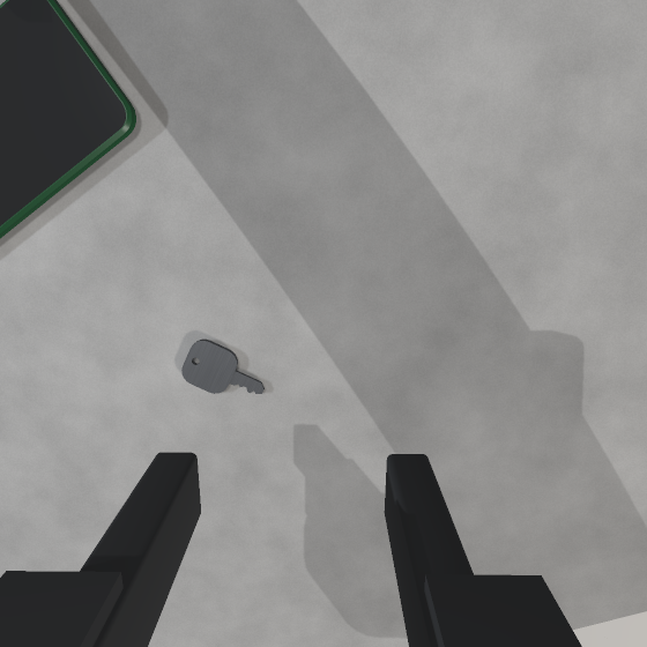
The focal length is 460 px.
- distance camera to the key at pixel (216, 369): 24.2 cm
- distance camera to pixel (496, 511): 26.3 cm
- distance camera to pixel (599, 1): 20.1 cm
